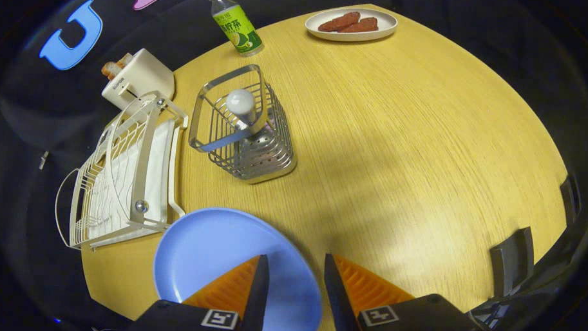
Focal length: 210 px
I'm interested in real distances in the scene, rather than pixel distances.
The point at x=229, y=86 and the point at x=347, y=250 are 0.357 m apart.
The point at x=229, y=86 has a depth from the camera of 0.355 m.
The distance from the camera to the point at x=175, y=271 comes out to 0.184 m.
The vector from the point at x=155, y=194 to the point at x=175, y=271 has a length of 0.147 m.
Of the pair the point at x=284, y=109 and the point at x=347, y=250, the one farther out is the point at x=284, y=109.
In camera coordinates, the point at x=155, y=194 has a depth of 0.273 m.
